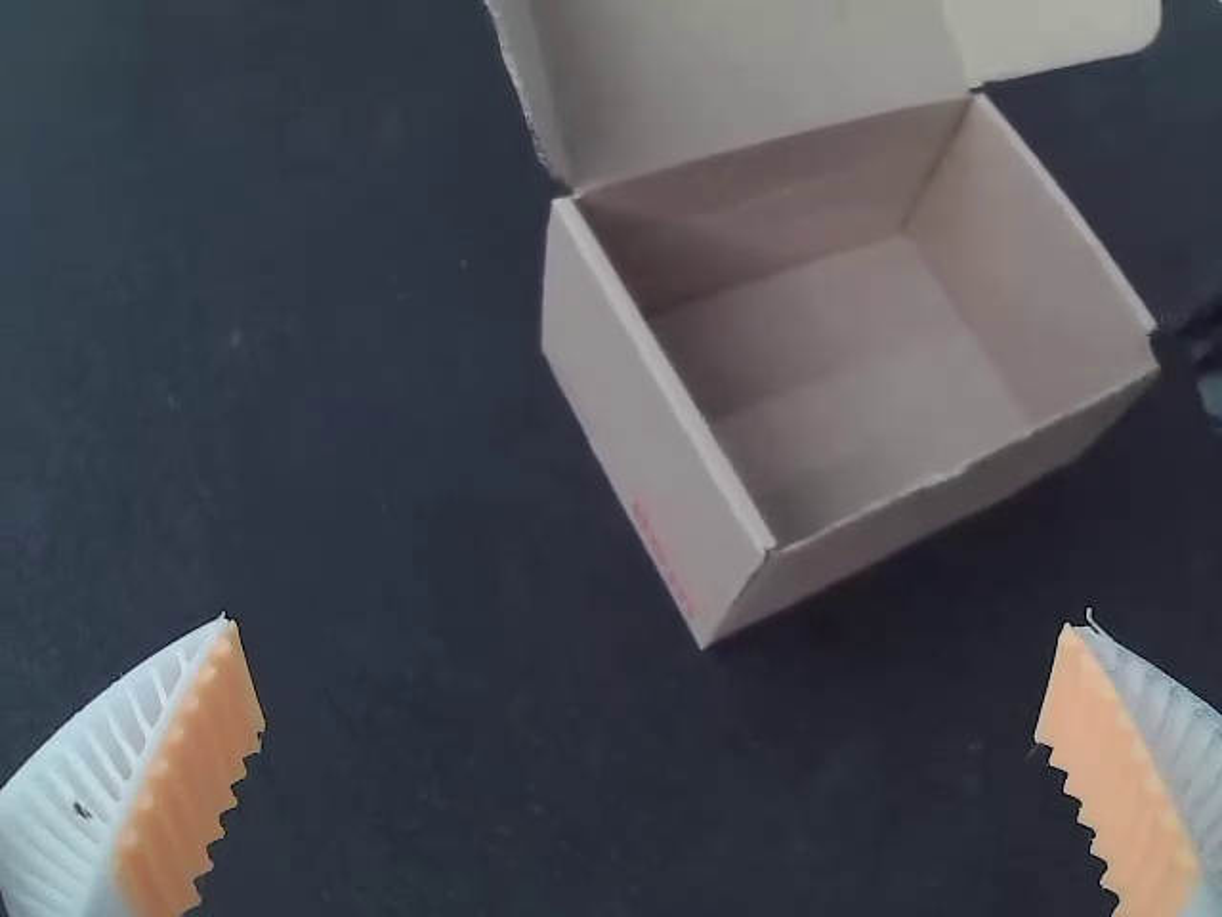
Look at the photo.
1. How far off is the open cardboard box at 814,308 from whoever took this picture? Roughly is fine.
0.41 meters
